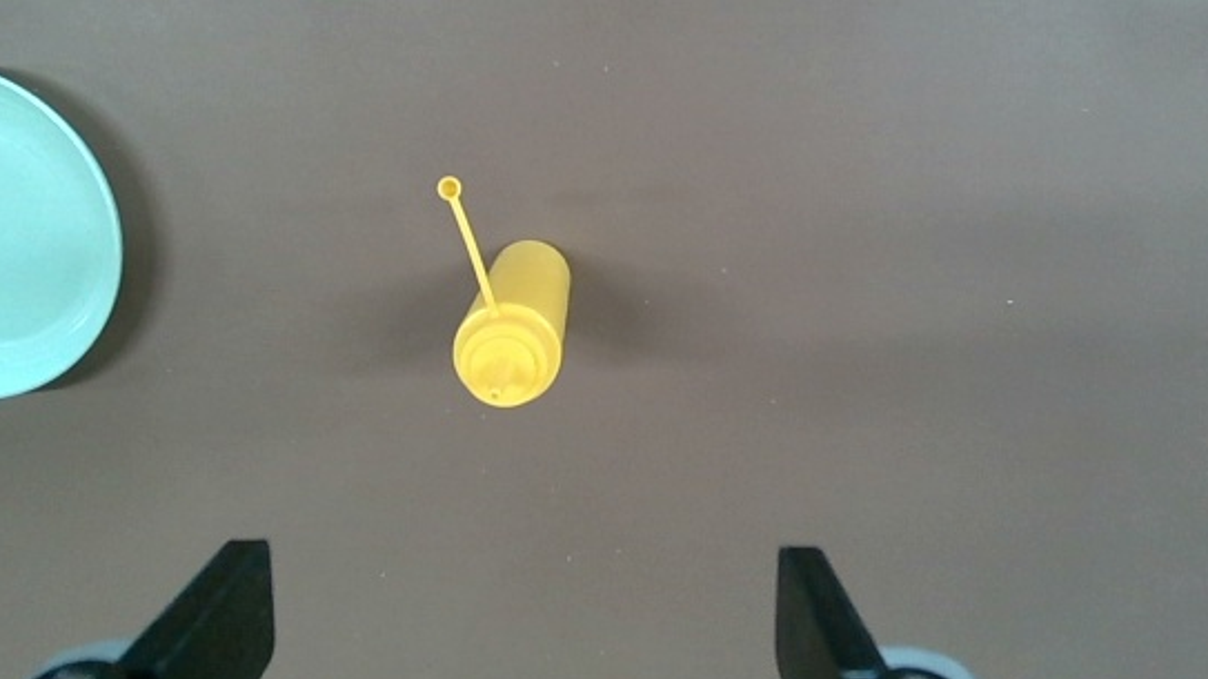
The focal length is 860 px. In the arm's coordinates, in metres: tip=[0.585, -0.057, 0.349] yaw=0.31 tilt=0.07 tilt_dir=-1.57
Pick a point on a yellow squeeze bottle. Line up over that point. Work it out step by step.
Yellow squeeze bottle: at (510, 330)
Spot straight below the gripper: (576, 246)
Gap right in the picture ≈ -0.025 m
Gap up in the picture ≈ -0.011 m
Picture right, in the arm's axes = (cos(yaw), sin(yaw)) = (cos(0.31), sin(0.31)) = (0.952, 0.305)
Picture up, in the arm's axes = (-sin(yaw), cos(yaw)) = (-0.305, 0.952)
Move = gap right × picture right + gap up × picture up = -0.025 × (0.952, 0.305) + (-0.011) × (-0.305, 0.952) = (-0.020, -0.018) m
New position = tip + move = (0.585, -0.057) + (-0.020, -0.018) = (0.565, -0.075) m
Length of the move = √((-0.020)² + (-0.018)²) = 0.027 m
Already lined up (within 0.02 m)? 0.027 ≥ 0.02, so no
